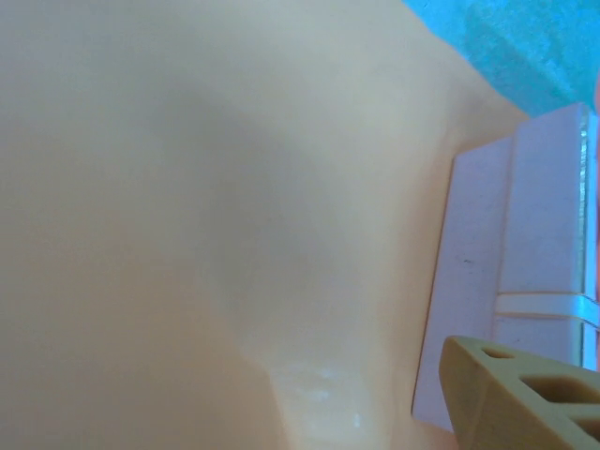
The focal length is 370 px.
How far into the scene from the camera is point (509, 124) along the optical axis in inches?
9.97

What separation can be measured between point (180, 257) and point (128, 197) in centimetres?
2.7

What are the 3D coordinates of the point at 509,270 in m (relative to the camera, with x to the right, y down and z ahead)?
(0.092, 0.021, 0.156)

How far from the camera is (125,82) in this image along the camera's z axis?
13.2 centimetres

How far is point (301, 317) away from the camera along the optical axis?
0.499ft

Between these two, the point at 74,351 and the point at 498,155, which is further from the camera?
the point at 498,155

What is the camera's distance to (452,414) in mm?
89

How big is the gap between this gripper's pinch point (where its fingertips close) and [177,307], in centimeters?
5.6

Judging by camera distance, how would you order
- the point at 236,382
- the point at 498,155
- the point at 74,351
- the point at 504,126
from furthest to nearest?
the point at 504,126
the point at 498,155
the point at 236,382
the point at 74,351

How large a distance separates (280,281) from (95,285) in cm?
6.7

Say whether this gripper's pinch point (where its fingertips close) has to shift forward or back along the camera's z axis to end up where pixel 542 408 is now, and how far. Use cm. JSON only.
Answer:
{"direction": "back", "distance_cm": 3.4}

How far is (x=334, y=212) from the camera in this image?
16.8 cm

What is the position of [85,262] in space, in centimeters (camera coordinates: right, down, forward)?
(-6.8, 1.3, 11.7)

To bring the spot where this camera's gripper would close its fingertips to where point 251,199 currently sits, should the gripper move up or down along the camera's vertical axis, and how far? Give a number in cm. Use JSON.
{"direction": "up", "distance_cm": 4.4}

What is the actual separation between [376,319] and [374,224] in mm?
45

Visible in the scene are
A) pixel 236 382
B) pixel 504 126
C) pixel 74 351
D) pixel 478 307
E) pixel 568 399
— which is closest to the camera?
pixel 568 399

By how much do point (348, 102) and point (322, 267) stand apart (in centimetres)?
8.4

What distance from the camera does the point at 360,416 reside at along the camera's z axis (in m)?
0.159

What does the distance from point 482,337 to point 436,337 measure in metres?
0.025

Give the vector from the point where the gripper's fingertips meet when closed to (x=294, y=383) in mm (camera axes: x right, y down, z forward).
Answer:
(-1, 30, 52)

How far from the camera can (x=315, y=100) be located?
0.567ft

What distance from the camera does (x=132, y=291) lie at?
0.403 feet

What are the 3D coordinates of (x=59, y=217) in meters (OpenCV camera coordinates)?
(-0.076, -0.002, 0.116)

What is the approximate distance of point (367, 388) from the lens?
16.3 cm

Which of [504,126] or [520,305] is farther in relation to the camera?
[504,126]

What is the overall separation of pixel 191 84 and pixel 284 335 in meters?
0.107

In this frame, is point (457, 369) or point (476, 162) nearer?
point (457, 369)
